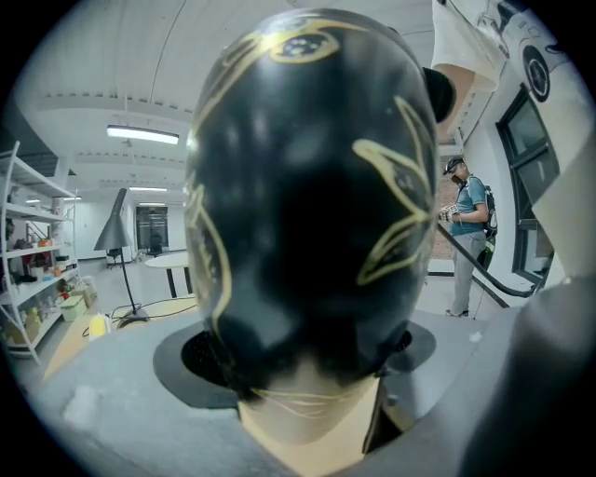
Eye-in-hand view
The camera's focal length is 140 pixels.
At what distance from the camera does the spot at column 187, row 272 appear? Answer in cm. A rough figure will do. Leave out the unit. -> 135
